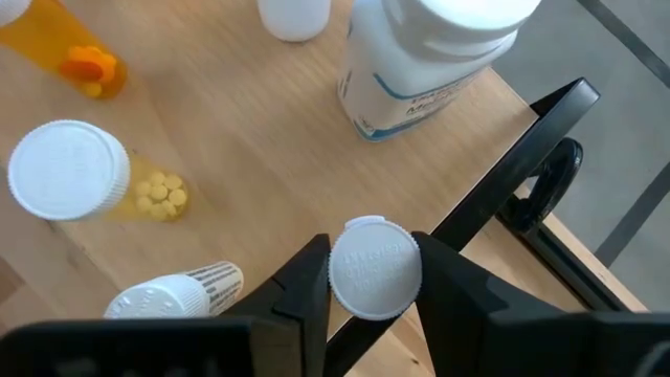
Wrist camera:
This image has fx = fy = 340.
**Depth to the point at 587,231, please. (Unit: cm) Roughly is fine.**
125

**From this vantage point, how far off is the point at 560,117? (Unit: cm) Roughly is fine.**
14

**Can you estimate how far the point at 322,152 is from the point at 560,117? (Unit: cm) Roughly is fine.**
10

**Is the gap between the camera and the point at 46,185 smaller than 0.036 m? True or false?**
false

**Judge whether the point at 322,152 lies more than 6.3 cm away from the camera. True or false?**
true

